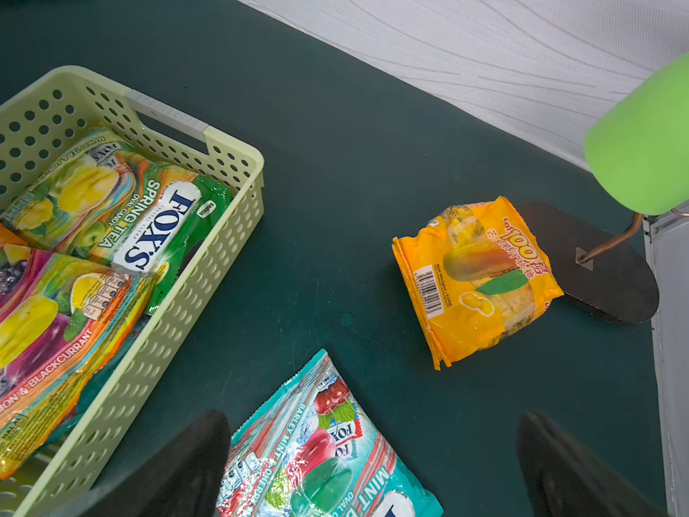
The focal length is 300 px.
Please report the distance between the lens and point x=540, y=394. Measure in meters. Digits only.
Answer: 0.330
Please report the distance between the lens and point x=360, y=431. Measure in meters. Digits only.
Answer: 0.275
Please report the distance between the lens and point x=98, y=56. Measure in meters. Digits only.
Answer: 0.438
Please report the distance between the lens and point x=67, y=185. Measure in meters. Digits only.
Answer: 0.309
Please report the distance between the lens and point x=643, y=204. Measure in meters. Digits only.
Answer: 0.207
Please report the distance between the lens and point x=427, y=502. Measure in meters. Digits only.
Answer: 0.272
